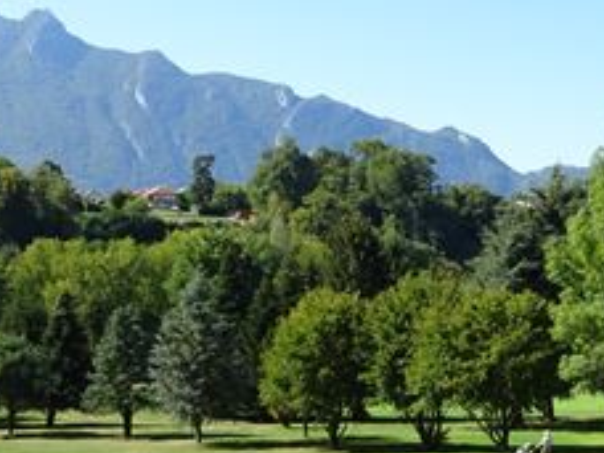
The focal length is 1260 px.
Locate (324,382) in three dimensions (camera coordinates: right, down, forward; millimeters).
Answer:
(1239, 8429, 67537)

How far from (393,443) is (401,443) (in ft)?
1.77

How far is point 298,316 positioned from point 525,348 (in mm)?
14631

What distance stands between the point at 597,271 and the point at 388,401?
16.0m

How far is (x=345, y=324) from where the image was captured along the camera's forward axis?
69.4 metres

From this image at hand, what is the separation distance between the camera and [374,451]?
64.9 meters

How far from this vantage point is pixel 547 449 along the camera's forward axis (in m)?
52.7

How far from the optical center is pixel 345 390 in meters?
68.2

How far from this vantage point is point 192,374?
74.8 metres

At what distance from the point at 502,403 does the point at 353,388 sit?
10.7 m

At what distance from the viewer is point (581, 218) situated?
59.5m

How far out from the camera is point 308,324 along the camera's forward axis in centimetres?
6880

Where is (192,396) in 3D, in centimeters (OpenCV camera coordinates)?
(-646, 1003, 7454)

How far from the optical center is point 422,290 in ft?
233

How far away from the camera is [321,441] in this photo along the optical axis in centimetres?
7207

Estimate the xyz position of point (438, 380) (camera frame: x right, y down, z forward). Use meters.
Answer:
(6.73, 7.57, 61.37)
